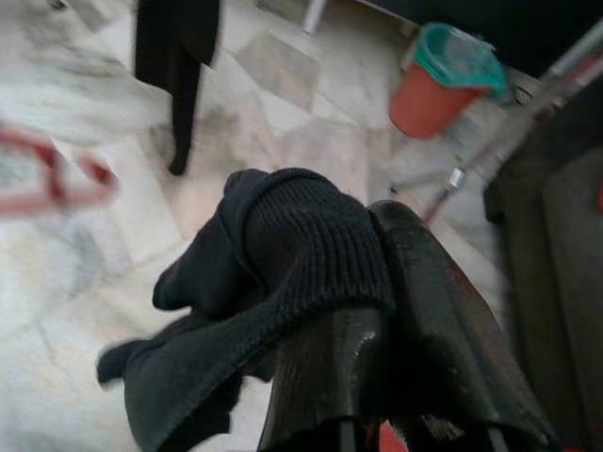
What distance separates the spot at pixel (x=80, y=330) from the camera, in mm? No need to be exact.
693
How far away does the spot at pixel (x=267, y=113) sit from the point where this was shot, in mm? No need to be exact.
1096
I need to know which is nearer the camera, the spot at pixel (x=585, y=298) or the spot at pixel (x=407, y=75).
spot at pixel (x=585, y=298)
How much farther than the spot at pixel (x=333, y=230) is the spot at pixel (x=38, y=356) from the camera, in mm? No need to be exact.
592
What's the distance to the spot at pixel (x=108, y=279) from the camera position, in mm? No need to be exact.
751
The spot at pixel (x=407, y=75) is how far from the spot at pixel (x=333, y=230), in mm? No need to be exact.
1209
